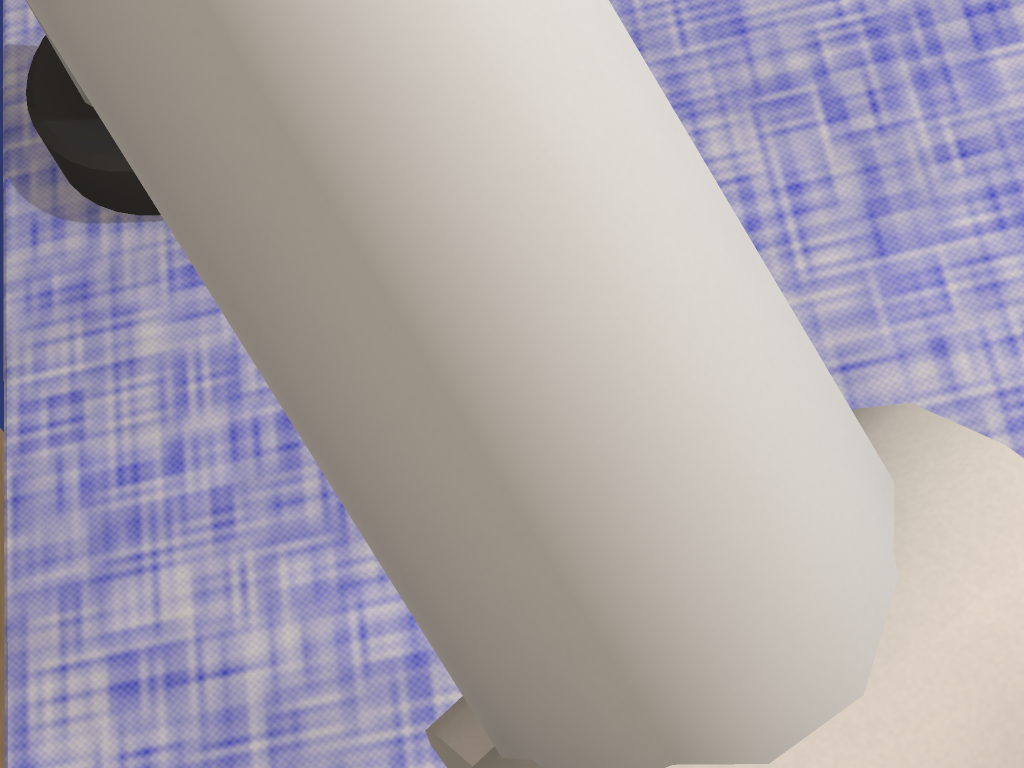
Measured from the camera, the farther of pixel (355, 362) and pixel (12, 422) is pixel (12, 422).
In camera coordinates, pixel (849, 521) has a depth of two hundred thirty millimetres.
From the lens, pixel (733, 505) is about two hundred twenty-three millimetres away.
Pixel (47, 59) lies at roughly eight hundred seven millimetres from the camera.
Pixel (366, 216) is at a depth of two hundred eighteen millimetres.
The vector from pixel (366, 216) to pixel (12, 422) has a length of five hundred seventy-four millimetres.
As far as I can tell, pixel (306, 316) is two hundred twenty-five millimetres from the camera.
